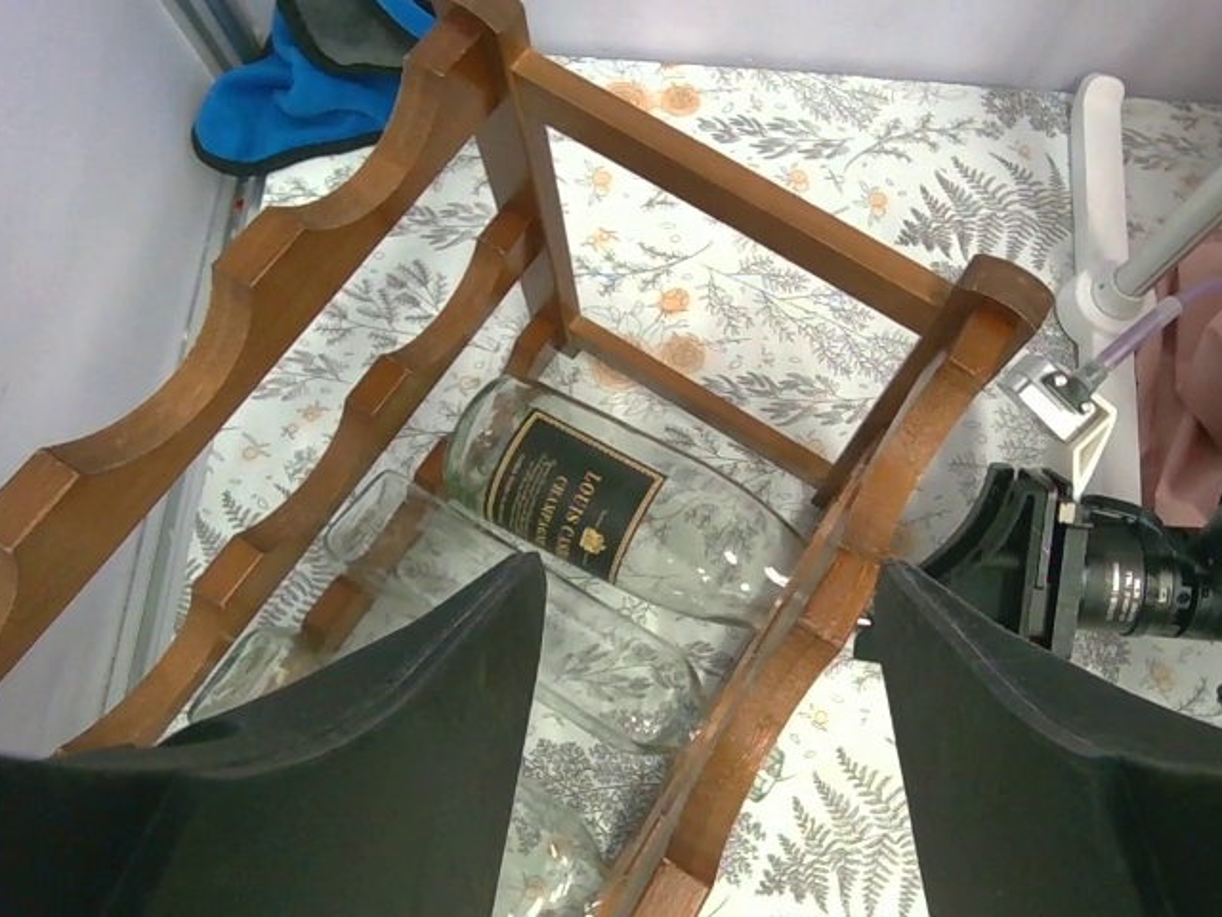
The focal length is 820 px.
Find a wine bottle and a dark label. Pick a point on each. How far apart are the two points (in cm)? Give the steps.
Wine bottle: pixel (623, 507), depth ~ 38.6 cm
Dark label: pixel (571, 491), depth ~ 38.8 cm
Offset in the image plane ~ 2.6 cm
Depth offset = 38.8 - 38.6 = 0.2 cm
Total distance = sqrt(offset in the image plane**2 + depth offset**2) = sqrt(2.6**2 + 0.2**2) = 2.6 cm
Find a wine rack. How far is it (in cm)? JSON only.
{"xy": [487, 94], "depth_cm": 29.2}
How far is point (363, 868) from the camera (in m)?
0.07
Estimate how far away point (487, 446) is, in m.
0.41
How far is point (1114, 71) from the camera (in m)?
0.61
